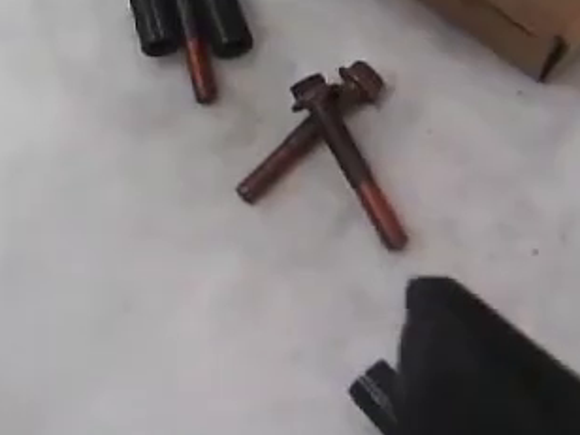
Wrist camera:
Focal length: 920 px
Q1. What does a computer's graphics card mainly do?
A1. Renders images for the display

Q2. How far does the point at (196, 319) lie from the point of view of this shot, in inches? Tell me briefly.
A2. About 14.4 in from the camera.

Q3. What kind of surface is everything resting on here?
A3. A pale, whitish flat surface

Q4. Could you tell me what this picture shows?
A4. Two rusty-looking bolts lie crossed on a pale surface, with another rusty rod between black tubes, a brown cardboard corner and a dark gripper part around the edges.

Q5. Is the point at (520, 375) nearer the camera than the point at (347, 304) is? True or false?
A5. True.

Q6. Range to the loose sleeve at (377, 394), in inches? Tell me briefly.
A6. The camera is 13.4 in from the loose sleeve at (377, 394).

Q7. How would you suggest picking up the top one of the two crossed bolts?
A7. Grip it across the middle of its shank

Q8. How far into the scene is the point at (394, 266), counting from the camera, in inches? Tell me briefly.
A8. Approximately 14.4 in.

